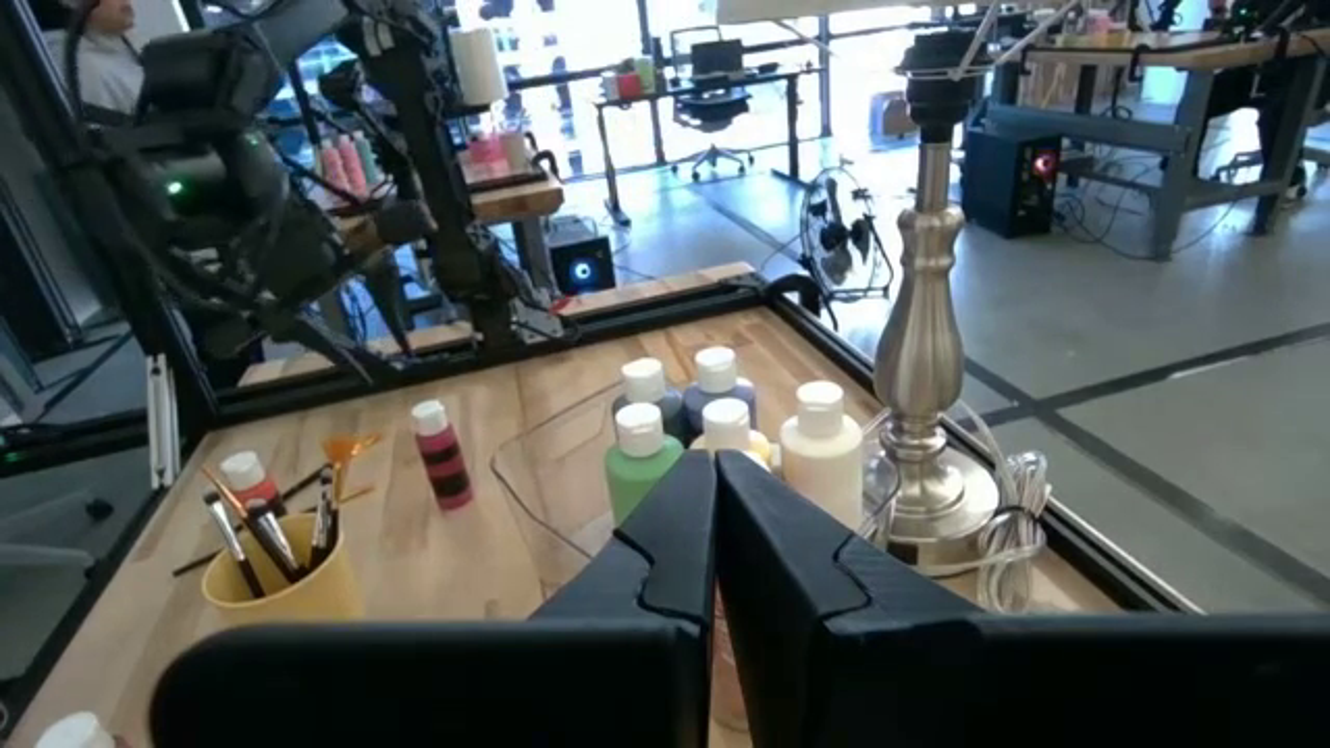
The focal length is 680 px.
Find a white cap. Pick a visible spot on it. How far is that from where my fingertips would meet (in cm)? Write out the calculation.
Where the fingertips would meet: at (726, 488), depth ≈ 10.9 cm
White cap: at (639, 429), depth ≈ 39.2 cm
Ahead = object depth − fingertip depth = 39.2 − 10.9 = 28.3 cm
Right of the fingertips ≈ -2.3 cm
Down from the fingertips ≈ 1.4 cm
Straight-line distance = √(ahead² + right² + down²) = √(28.3² + (-2.3)² + 1.4²) = 28.4 cm
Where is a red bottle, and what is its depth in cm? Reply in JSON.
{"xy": [437, 435], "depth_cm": 58.4}
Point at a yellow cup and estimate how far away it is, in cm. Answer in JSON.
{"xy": [321, 599], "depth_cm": 40.9}
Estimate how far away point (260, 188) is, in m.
0.479
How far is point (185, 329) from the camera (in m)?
0.759
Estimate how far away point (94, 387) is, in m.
2.462
